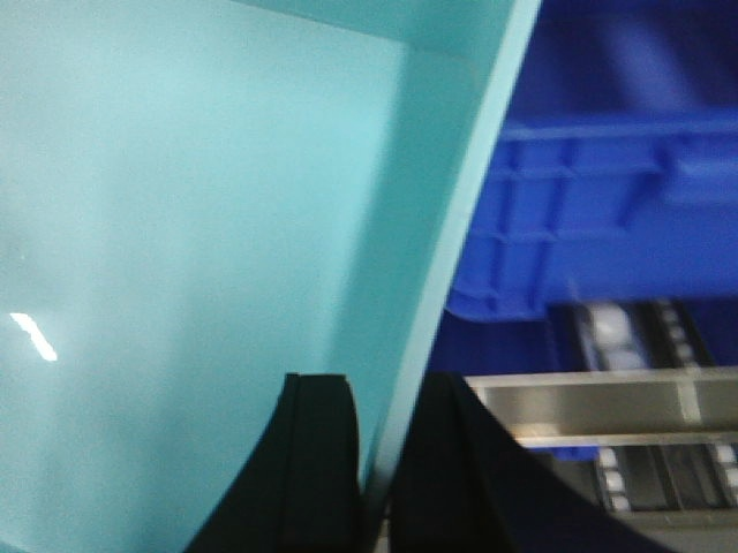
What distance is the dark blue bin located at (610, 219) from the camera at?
34.0 centimetres

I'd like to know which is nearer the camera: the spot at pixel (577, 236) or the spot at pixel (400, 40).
the spot at pixel (400, 40)

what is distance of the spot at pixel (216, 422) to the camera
19.2 centimetres

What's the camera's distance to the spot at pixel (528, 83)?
52.3 centimetres

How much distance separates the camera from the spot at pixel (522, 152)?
29.6 centimetres

